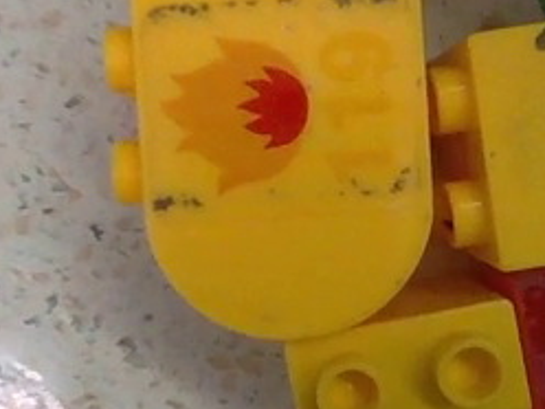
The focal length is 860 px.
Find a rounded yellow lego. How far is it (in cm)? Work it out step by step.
Pixel: (269, 60)
Opposite edges: (140, 109), (425, 91)
Size in pixels = √((425 - 140)² + (109 - 91)²) = 286 px
Physical size ≈ 3.7 cm
Depth = focal length · physical size / size in pixels = 860 · 3.7 / 286 = 11.1 cm
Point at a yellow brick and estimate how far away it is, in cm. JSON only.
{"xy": [412, 399], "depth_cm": 11.7}
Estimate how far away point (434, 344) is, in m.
0.117
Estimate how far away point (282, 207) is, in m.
0.114
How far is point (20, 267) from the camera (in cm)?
14.9
